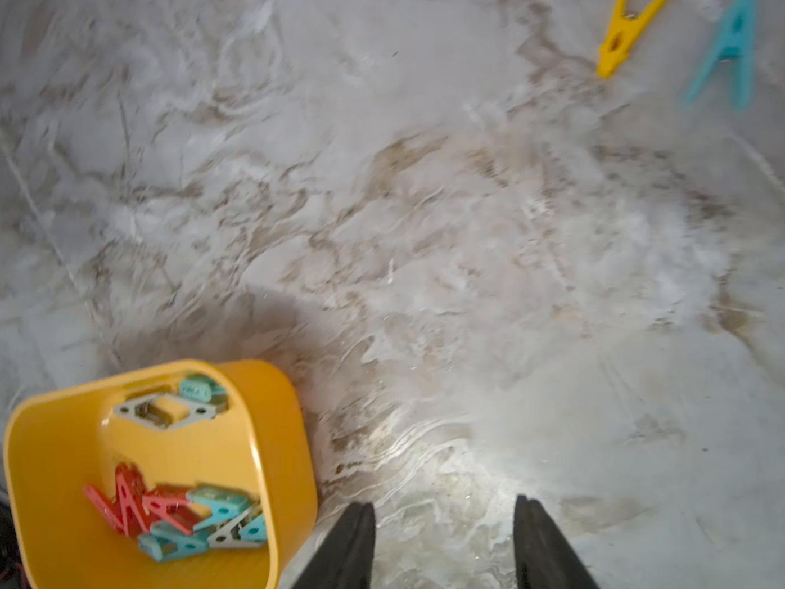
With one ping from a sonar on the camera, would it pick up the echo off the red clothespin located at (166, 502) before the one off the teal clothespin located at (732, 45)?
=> No.
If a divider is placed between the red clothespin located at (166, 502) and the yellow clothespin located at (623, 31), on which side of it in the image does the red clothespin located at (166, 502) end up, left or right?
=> Left.
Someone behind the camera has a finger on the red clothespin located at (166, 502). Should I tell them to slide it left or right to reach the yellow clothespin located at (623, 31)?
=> Right.
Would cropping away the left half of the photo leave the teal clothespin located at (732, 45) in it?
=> Yes.
